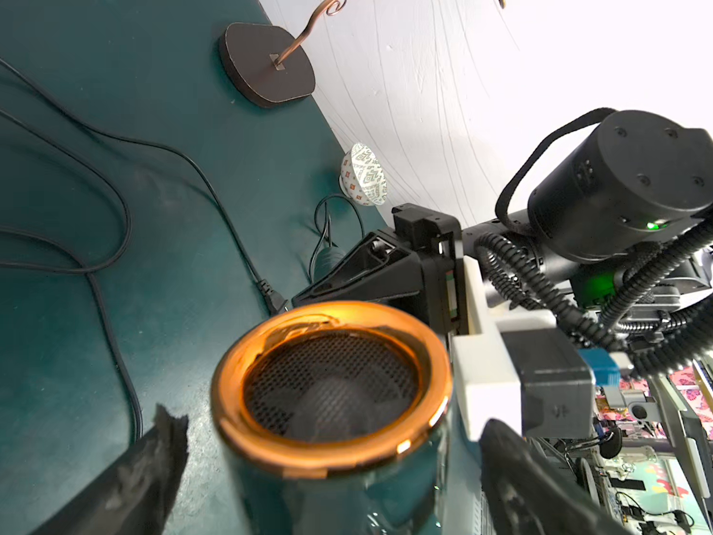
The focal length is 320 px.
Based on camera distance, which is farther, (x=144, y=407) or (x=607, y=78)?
(x=607, y=78)

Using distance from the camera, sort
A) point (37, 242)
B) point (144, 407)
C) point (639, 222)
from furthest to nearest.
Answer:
point (144, 407) → point (37, 242) → point (639, 222)

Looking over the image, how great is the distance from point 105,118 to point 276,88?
0.887ft

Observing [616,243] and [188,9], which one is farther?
[188,9]

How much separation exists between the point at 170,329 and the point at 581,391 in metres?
0.31

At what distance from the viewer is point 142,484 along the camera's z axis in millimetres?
72

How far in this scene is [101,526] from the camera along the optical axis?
6.1 centimetres

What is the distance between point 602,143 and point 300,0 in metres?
0.60

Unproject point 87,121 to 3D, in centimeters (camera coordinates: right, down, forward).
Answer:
(-25.2, -12.7, 27.6)

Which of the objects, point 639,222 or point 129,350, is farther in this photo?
point 129,350

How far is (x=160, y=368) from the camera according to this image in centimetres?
28.3

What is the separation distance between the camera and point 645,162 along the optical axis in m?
0.18

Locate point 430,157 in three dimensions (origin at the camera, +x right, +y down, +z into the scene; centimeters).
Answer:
(15.3, -21.9, 69.0)

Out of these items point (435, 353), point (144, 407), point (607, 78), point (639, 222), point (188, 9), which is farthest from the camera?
point (607, 78)

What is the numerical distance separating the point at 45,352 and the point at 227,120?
0.32 m

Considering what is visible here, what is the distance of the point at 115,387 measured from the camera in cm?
25.2

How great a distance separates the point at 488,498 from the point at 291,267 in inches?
15.20

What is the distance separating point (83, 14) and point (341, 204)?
0.41 m

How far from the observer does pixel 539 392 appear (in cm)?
13.1

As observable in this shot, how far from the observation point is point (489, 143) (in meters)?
0.64

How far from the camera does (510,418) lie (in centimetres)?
13.3

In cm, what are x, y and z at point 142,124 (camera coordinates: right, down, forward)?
(-22.7, -14.1, 31.9)

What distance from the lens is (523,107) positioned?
23.33 inches
